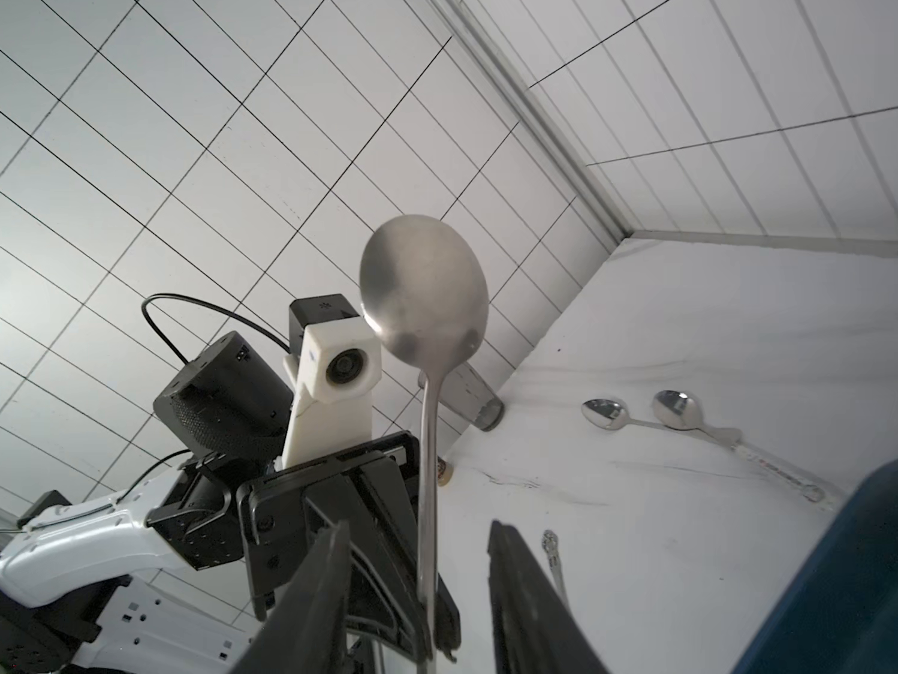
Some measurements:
Q: If a plate must go to the left of both the spoon at x=675, y=406 and the handle at x=826, y=496 in the image, which one must it go beside, the handle at x=826, y=496 or the spoon at x=675, y=406?
A: the spoon
Q: Which side of the spoon at x=675, y=406 is the midpoint between the spoon at x=675, y=406 and the handle at x=826, y=496, left or right?
A: right
